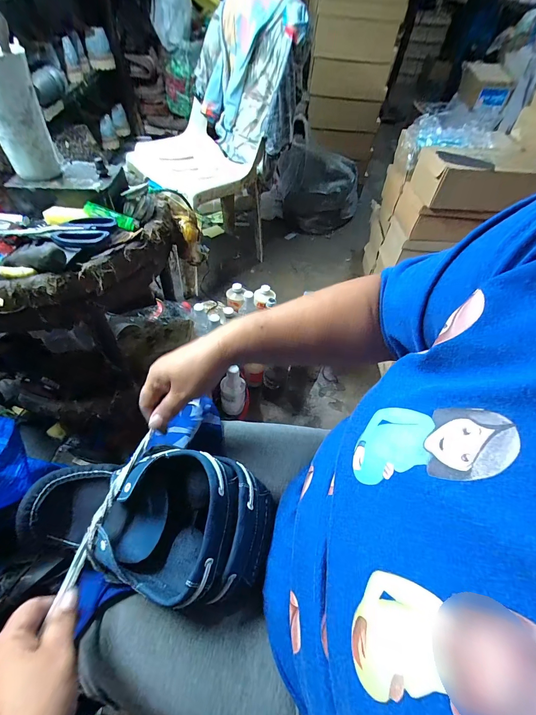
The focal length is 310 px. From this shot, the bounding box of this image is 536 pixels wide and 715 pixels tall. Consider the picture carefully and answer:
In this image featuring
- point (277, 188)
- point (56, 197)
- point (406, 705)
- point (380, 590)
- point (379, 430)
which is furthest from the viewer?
point (277, 188)

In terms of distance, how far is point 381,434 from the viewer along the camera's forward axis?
207 millimetres

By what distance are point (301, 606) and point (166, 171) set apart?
3.988 feet

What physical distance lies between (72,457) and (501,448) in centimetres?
90.0

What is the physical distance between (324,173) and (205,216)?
586 mm

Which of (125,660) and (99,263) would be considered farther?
(99,263)

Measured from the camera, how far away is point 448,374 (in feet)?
0.657

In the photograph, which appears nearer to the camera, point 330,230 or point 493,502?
point 493,502

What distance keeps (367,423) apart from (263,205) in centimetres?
156.9

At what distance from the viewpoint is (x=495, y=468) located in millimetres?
160

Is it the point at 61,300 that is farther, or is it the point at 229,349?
the point at 61,300

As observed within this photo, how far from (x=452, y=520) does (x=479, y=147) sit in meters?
1.181

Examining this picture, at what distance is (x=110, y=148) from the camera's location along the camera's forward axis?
1286 mm

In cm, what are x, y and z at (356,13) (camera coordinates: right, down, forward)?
(33.3, -129.7, 128.5)

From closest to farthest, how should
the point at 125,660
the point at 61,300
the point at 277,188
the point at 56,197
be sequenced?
the point at 125,660, the point at 61,300, the point at 56,197, the point at 277,188

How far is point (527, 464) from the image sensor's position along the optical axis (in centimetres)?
15.2

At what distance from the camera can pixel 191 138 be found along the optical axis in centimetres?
113.1

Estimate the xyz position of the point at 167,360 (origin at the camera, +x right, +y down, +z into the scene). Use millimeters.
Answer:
(-110, 5, 335)

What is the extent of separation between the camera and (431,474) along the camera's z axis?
0.174 metres

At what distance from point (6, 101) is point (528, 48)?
7.645ft

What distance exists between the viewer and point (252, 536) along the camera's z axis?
11.76 inches

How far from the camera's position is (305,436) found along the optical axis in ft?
1.384

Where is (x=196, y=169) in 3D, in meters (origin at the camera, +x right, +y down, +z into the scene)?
(-0.248, -0.642, 1.107)
